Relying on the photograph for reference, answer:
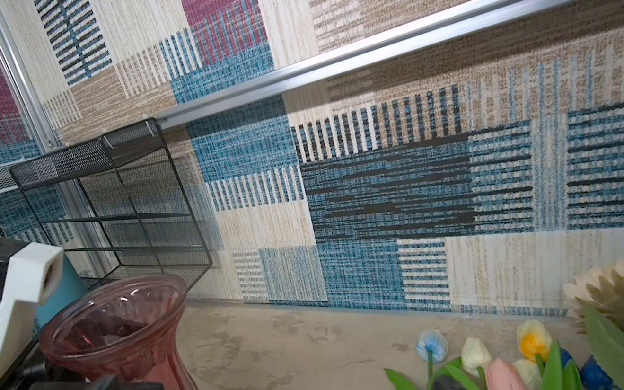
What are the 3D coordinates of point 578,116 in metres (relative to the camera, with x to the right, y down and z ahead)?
(0.311, -0.084, 0.422)

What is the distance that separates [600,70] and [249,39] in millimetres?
444

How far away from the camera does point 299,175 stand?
56.6 centimetres

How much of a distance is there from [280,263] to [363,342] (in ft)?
0.720

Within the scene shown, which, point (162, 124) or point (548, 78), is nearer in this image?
point (548, 78)

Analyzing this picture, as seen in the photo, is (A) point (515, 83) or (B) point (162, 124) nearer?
(A) point (515, 83)

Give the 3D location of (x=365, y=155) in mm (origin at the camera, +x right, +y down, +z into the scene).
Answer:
(80, -55, 519)

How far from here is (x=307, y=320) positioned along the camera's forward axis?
560 mm

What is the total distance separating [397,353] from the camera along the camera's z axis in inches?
17.77

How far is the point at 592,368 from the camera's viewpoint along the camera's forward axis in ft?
1.156

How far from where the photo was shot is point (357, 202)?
546 mm

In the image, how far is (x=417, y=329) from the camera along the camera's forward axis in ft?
1.601

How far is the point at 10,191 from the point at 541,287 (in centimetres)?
103.6

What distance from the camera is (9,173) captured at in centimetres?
64.2

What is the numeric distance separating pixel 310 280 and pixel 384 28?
0.412 metres

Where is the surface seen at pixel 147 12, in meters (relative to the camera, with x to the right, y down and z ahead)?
(-0.288, -0.297, 0.546)

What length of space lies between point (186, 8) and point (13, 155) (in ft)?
1.809

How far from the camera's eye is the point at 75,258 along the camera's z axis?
2.530ft

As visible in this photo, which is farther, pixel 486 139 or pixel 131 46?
pixel 131 46

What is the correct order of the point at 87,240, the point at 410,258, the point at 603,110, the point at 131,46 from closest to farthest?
the point at 603,110 → the point at 410,258 → the point at 131,46 → the point at 87,240

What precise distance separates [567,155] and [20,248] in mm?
565

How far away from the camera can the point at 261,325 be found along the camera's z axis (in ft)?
1.878

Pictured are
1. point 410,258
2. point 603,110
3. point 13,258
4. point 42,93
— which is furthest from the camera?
point 42,93
